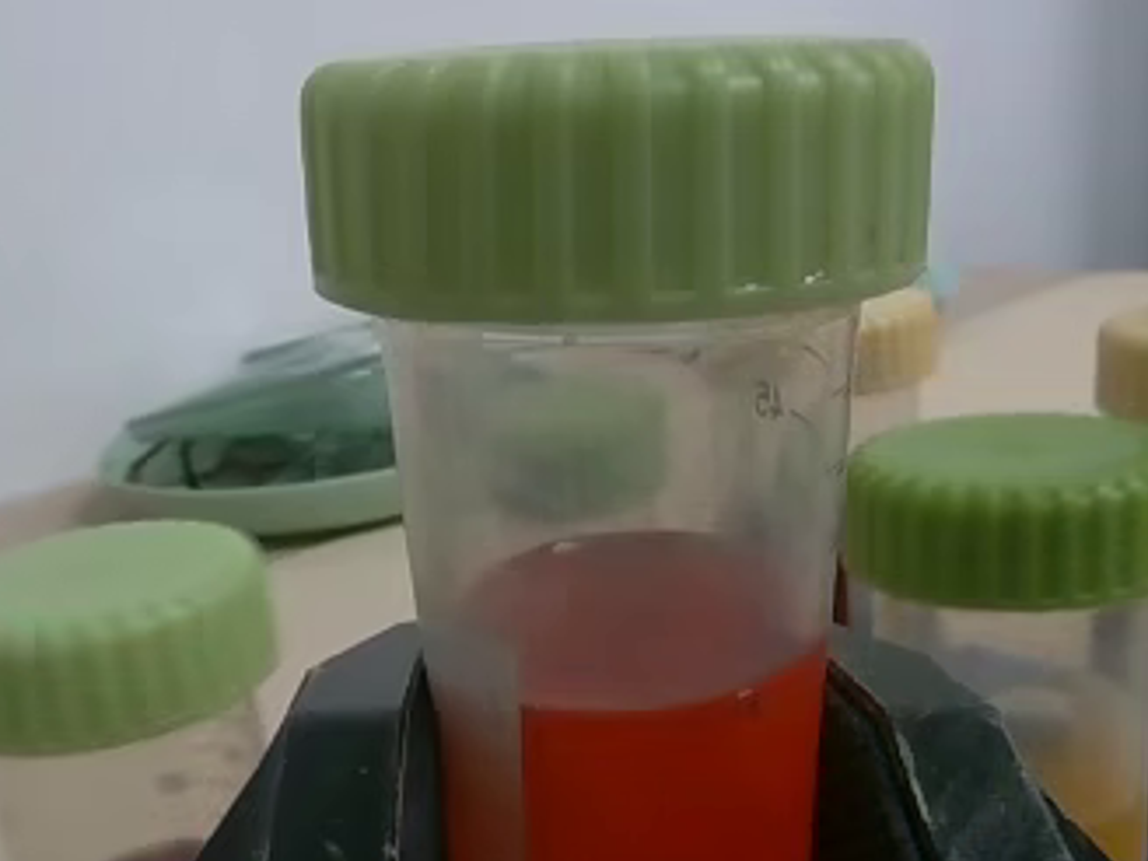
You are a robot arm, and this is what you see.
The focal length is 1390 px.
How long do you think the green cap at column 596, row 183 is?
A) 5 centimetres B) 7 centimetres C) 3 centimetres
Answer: C
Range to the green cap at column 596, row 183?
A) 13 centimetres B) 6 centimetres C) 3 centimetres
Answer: B
